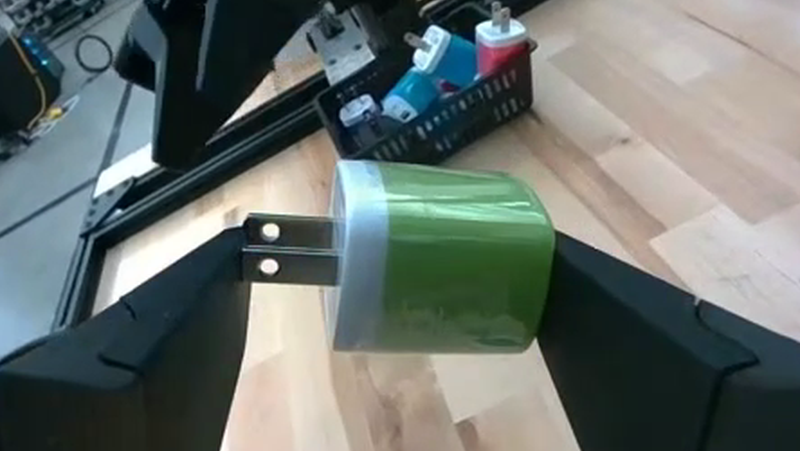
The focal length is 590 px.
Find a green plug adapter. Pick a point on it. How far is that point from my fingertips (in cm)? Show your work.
Where the fingertips would meet: pixel (394, 248), depth ≈ 11.0 cm
Green plug adapter: pixel (444, 258), depth ≈ 8.6 cm
Ahead = object depth - fingertip depth = 8.6 - 11.0 = -2.4 cm
Right of the fingertips ≈ 0.5 cm
Down from the fingertips ≈ -0.2 cm
Distance = √(ahead² + right² + down²) = √((-2.4)² + 0.5² + (-0.2)²) = 2.5 cm
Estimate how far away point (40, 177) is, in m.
3.425
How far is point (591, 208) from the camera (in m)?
0.339
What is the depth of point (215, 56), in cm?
16.4
